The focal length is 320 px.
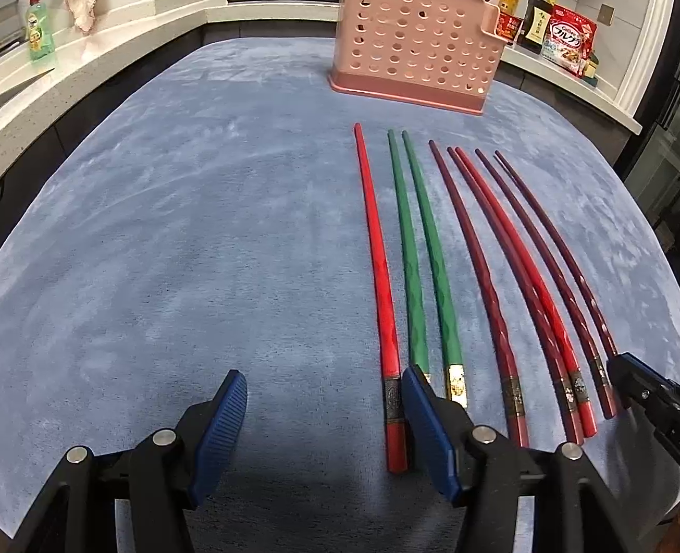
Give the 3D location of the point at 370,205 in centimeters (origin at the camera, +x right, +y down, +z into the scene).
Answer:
(1.8, -4.2, 18.5)

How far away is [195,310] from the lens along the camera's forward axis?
5.21 inches

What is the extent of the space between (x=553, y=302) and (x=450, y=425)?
137mm

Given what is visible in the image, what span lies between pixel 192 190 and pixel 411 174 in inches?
5.78

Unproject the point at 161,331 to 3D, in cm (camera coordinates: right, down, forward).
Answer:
(-7.8, 2.4, 12.4)

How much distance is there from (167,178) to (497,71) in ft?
2.660

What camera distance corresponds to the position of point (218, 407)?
0.086m

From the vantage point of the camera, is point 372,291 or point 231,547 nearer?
point 231,547

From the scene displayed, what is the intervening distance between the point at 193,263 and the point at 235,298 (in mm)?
31

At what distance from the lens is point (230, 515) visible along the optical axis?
0.087 m

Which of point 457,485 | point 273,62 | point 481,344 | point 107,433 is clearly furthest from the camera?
point 273,62

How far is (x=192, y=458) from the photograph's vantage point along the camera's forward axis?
64 millimetres

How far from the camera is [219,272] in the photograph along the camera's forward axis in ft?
0.477

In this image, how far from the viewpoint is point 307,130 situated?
0.764 feet

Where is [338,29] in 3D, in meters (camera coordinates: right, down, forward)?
(0.003, -0.260, 0.264)

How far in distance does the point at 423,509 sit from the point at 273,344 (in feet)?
0.303

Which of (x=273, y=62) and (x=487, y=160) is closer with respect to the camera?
(x=487, y=160)

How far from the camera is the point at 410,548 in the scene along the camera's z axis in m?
0.087

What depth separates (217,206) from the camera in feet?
0.561

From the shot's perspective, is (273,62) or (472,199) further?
(273,62)

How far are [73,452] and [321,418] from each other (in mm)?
89

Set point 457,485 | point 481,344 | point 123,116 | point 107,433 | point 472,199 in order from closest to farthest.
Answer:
point 457,485
point 107,433
point 481,344
point 472,199
point 123,116

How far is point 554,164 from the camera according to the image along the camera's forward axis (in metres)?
0.289
